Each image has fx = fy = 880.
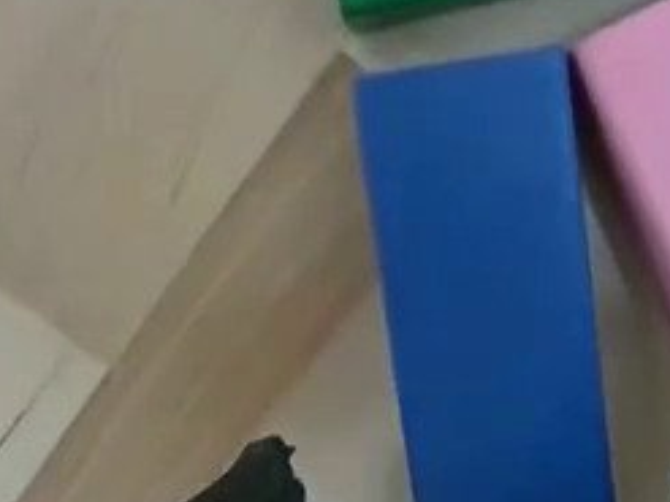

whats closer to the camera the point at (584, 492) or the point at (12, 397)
The point at (584, 492)
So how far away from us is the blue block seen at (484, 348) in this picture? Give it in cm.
9.9 cm
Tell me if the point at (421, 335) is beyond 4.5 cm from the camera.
Yes
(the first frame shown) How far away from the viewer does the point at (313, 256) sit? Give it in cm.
11.7 cm
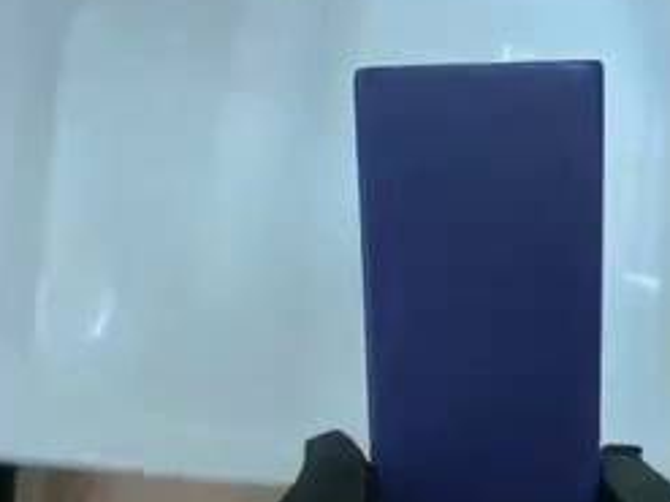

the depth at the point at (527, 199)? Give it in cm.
8.4 cm
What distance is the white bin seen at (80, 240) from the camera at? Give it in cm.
25.3 cm
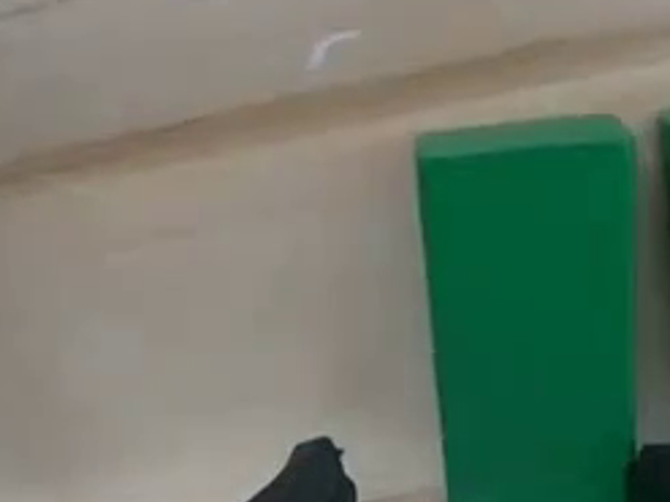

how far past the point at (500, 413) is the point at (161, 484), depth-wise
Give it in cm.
2.5 cm
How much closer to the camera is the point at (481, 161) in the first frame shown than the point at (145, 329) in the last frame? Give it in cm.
2.2 cm
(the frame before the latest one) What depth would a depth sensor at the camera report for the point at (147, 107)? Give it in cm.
25.5 cm
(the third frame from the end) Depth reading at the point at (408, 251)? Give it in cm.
10.0 cm
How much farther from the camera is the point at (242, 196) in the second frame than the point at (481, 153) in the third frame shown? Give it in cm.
15.1 cm
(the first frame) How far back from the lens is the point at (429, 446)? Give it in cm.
10.2 cm
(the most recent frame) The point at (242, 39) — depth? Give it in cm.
10.6 cm
